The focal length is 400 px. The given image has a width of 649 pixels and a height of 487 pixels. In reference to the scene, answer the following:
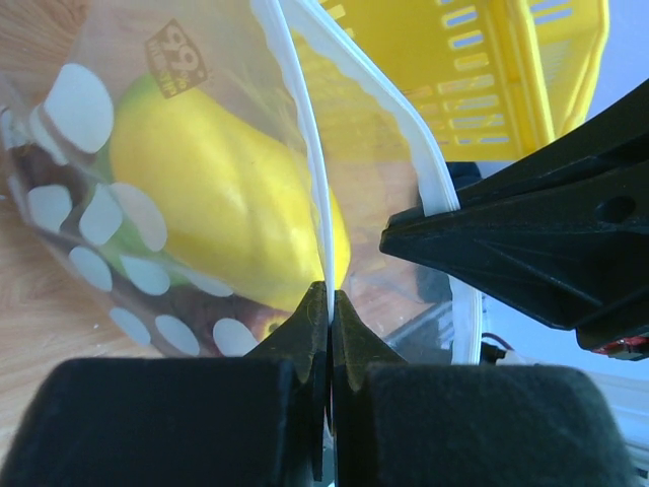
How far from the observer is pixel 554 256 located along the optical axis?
13.7 cm

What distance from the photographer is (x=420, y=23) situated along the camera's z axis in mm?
282

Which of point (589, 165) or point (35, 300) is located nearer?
point (589, 165)

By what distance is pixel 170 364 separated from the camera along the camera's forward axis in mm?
35

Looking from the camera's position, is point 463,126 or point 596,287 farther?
point 463,126

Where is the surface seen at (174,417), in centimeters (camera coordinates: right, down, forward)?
(-1.3, 1.4, 3.2)

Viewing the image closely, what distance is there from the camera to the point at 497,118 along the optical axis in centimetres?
29.4

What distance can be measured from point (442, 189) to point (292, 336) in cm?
8.0

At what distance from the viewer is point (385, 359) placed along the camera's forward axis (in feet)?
0.265

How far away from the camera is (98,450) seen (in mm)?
30

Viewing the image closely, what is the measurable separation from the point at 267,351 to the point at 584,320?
4.72 inches

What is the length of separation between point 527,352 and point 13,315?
2.610 feet

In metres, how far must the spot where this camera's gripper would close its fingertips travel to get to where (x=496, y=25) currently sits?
0.213

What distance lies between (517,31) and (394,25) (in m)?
0.092

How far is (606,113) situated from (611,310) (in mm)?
66

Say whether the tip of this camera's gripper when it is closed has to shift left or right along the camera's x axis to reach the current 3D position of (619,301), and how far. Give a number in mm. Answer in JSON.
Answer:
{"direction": "right", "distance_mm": 95}

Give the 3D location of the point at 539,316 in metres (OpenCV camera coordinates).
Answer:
(0.080, 0.026, 0.150)

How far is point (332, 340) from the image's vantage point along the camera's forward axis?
97mm

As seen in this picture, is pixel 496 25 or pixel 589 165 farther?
pixel 496 25

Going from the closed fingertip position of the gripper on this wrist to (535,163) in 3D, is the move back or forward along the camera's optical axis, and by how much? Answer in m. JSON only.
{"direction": "back", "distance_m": 0.020}

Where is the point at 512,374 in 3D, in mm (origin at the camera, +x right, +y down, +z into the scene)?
(16, 11, 34)

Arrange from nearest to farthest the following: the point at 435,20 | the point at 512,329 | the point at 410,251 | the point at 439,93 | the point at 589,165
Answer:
the point at 589,165
the point at 410,251
the point at 435,20
the point at 439,93
the point at 512,329

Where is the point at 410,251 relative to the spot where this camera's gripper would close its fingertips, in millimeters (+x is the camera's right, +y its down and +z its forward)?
(31, -17, 4)

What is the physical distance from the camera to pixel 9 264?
0.804ft

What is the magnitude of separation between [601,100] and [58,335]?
0.746 m

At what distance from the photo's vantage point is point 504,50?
25.4cm

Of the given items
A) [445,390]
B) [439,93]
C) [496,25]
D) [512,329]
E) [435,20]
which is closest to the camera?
[445,390]
